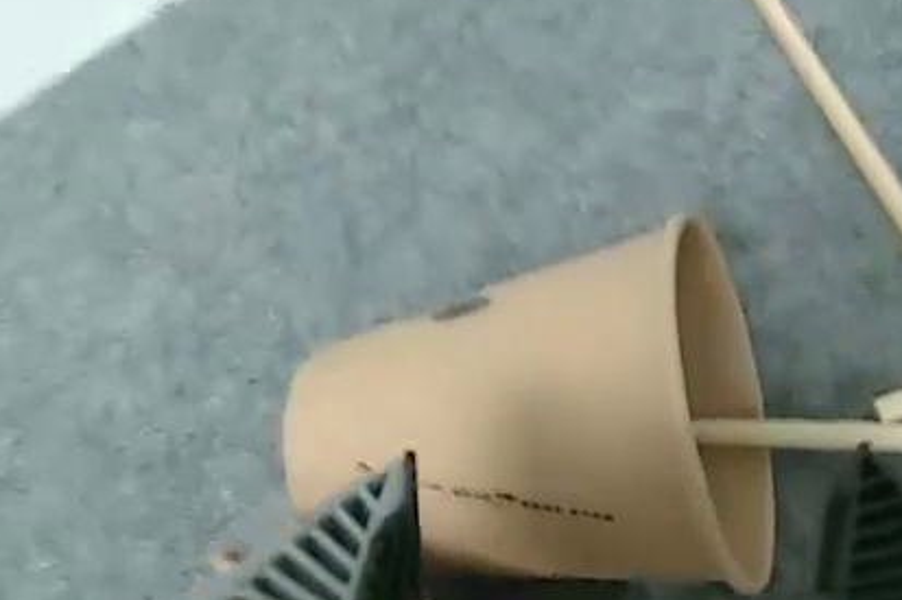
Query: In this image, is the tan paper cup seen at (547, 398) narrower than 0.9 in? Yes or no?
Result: no
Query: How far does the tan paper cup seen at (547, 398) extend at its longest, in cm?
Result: 10.0
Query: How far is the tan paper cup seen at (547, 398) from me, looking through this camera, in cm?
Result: 17.0
